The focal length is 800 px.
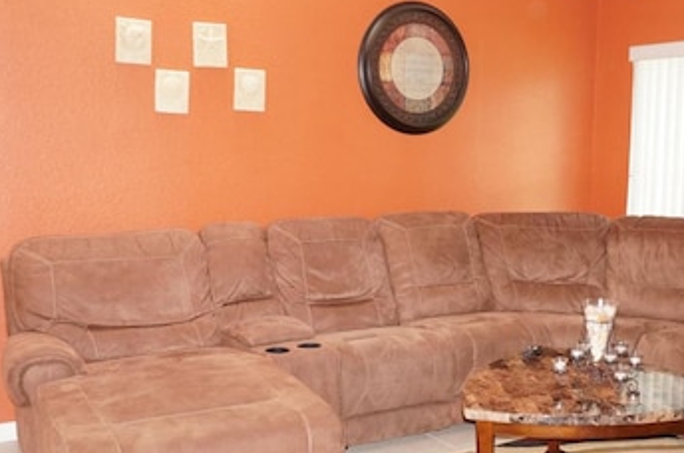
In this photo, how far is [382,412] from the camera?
3.71m

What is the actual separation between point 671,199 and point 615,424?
9.65 feet

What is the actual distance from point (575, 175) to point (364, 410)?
2.79 metres

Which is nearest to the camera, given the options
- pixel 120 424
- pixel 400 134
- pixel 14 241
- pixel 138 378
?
pixel 120 424

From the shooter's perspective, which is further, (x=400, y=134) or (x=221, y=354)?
(x=400, y=134)

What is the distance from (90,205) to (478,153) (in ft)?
7.88

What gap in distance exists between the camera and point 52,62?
13.1 feet

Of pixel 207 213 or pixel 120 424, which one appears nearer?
pixel 120 424

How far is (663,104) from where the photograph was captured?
16.7 feet

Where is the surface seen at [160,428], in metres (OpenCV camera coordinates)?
(-0.59, 0.66, 2.66)

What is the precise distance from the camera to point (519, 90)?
5306 millimetres

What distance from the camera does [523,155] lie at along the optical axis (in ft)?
17.7

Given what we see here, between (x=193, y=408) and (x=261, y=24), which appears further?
(x=261, y=24)

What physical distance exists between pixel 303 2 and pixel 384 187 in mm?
1155

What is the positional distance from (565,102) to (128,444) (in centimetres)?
399

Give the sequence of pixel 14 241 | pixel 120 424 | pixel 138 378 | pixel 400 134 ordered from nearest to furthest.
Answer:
1. pixel 120 424
2. pixel 138 378
3. pixel 14 241
4. pixel 400 134

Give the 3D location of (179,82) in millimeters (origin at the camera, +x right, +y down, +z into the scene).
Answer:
(-814, -731, 4266)

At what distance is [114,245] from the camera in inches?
152

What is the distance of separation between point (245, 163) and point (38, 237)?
114 cm

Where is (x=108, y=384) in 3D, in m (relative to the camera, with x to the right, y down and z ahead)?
(-0.87, 0.60, 3.11)

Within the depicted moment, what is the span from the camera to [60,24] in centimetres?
402

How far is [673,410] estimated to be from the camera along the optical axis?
8.49 ft

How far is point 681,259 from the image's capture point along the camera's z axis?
14.1 ft
